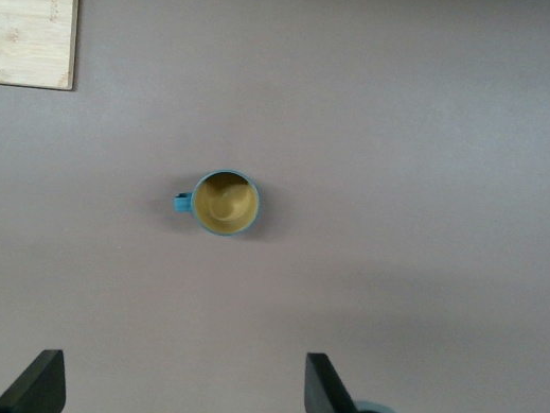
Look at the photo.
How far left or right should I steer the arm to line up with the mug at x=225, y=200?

0.027 metres right

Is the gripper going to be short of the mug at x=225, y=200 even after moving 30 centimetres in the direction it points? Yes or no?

yes

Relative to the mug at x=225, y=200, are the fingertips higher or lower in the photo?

lower

